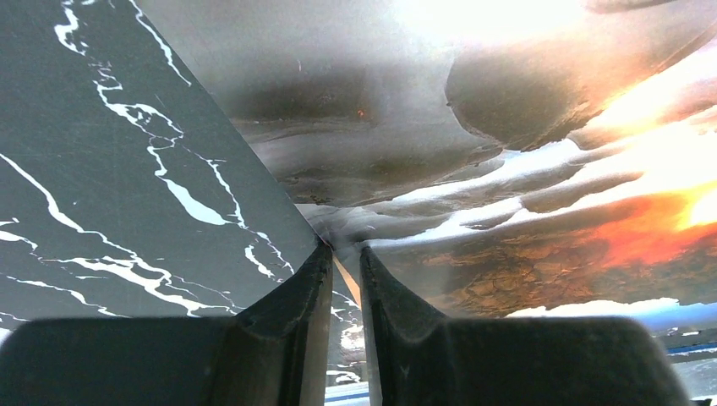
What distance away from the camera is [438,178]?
0.114m

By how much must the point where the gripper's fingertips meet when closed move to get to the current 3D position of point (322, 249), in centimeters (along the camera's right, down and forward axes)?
(-0.8, -0.2, -1.6)

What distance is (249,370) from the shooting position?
0.131 feet

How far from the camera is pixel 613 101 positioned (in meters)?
0.093

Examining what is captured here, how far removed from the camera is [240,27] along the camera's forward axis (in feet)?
0.240

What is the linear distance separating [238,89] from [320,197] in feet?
0.147

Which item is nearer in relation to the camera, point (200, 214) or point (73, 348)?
point (73, 348)

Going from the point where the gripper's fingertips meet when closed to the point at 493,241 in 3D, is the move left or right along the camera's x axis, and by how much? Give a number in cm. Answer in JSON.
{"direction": "right", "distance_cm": 6.0}

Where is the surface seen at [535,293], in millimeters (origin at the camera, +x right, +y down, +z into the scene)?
(100, 47, 197)

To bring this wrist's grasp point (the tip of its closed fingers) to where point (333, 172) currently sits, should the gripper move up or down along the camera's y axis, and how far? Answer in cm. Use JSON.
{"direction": "up", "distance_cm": 2.8}

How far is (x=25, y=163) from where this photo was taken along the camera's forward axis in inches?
3.88

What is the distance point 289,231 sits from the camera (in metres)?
0.133

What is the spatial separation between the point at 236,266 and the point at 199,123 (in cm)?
7.6

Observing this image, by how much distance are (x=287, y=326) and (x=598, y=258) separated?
161 mm

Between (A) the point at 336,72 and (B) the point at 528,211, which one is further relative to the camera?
(B) the point at 528,211

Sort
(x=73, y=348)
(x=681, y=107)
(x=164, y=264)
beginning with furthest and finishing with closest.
(x=164, y=264), (x=681, y=107), (x=73, y=348)

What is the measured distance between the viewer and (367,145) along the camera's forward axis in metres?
0.101

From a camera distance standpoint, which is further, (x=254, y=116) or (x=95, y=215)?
(x=95, y=215)

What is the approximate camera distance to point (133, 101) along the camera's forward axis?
0.085 metres

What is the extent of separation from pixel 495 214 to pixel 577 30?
0.223 feet

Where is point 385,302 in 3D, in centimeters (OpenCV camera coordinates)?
(0.8, 2.2, 8.6)

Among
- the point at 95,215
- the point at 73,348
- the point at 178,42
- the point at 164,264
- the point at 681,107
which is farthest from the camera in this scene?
the point at 164,264

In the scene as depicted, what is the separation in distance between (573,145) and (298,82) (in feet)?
0.263

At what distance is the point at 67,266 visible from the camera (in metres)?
0.142

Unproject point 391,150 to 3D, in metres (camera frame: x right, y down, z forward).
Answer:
(0.011, -0.016, 0.103)

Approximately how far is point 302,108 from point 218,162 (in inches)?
1.23

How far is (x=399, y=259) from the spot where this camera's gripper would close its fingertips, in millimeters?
23
